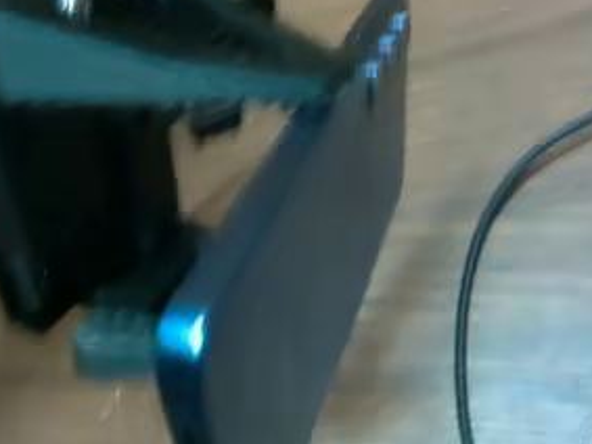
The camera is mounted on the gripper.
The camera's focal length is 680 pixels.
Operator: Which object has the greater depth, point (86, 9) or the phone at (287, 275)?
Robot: Point (86, 9).
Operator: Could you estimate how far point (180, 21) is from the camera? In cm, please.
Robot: 17.0 centimeters.
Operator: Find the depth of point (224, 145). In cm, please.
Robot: 38.0 centimeters.
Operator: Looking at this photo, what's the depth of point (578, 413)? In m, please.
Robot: 0.273 meters.
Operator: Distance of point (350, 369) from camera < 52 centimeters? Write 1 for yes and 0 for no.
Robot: 1
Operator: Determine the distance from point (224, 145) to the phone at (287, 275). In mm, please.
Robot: 260 millimeters.
